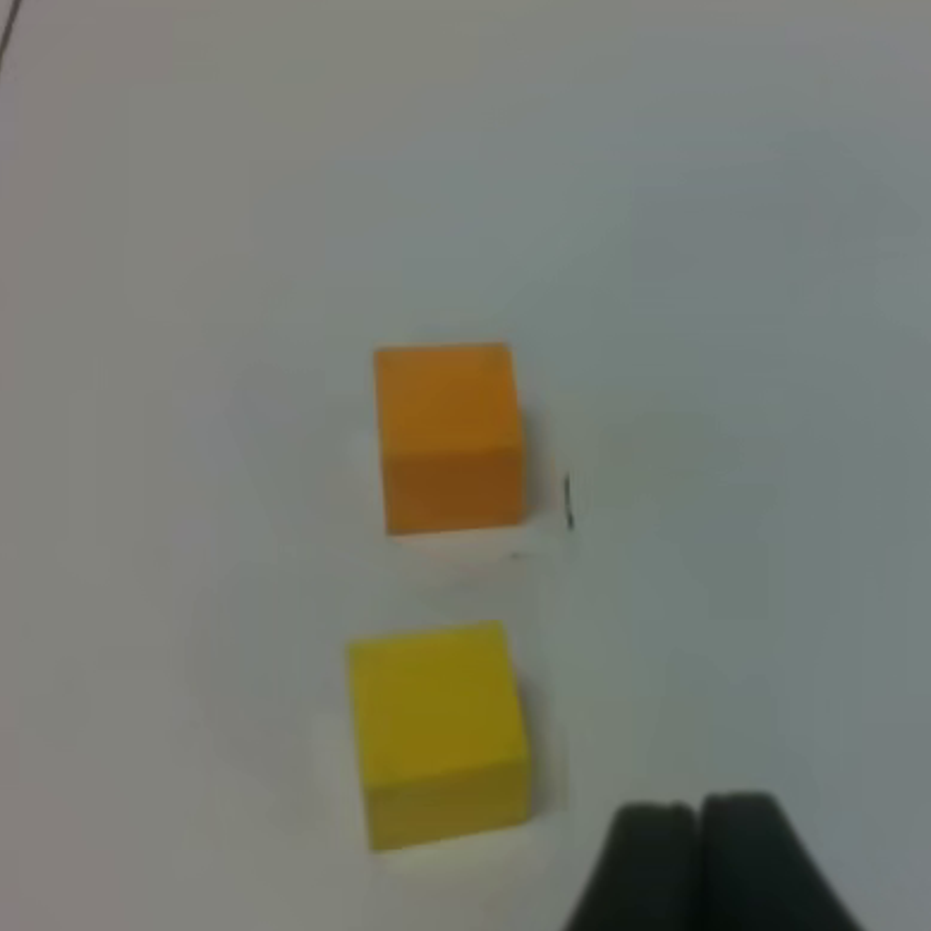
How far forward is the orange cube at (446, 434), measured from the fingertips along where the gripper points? 0.294 m
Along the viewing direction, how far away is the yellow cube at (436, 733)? 0.361 m
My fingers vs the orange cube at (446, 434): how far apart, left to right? 0.048 m to the left
